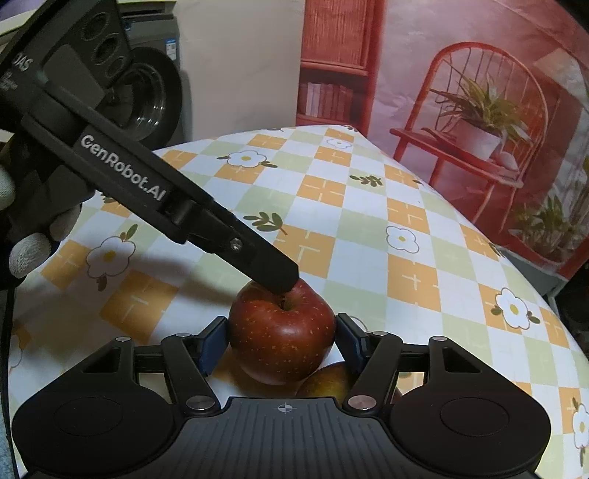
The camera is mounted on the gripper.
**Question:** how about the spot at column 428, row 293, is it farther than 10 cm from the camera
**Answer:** Yes.

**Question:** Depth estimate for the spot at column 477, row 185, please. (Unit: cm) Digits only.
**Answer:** 65.3

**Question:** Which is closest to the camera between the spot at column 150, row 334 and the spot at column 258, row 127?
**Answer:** spot at column 150, row 334

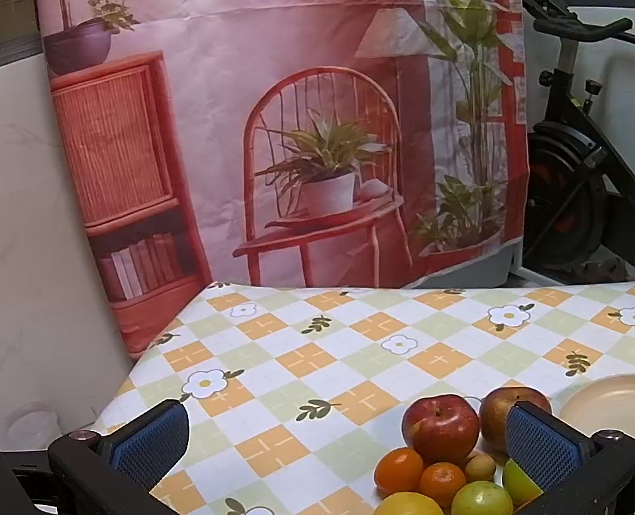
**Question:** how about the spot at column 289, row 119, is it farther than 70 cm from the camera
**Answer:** Yes.

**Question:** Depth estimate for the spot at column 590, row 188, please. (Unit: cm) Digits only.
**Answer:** 136.0

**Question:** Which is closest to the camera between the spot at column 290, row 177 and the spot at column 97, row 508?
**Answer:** spot at column 97, row 508

